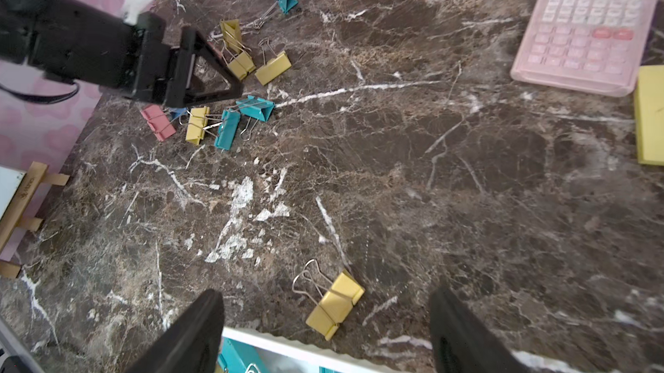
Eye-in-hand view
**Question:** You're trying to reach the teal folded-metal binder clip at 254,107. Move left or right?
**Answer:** left

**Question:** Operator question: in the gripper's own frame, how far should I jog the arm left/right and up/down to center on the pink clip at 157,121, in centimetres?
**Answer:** left by 25.4 cm; down by 6.9 cm

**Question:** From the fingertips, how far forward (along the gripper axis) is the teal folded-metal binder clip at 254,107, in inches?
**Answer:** 11.4 in

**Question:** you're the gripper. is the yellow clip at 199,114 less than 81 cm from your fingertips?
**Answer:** yes

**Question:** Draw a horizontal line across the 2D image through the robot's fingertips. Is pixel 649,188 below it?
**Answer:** no

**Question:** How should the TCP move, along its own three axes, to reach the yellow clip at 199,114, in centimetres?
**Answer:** left by 18.4 cm; down by 5.5 cm; forward by 32.3 cm

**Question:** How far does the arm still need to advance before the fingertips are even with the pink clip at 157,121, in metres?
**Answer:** 0.332 m

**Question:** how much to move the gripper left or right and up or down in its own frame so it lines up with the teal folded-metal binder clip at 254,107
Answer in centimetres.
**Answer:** left by 9.2 cm; down by 3.3 cm

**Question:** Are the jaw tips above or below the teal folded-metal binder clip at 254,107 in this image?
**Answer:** below

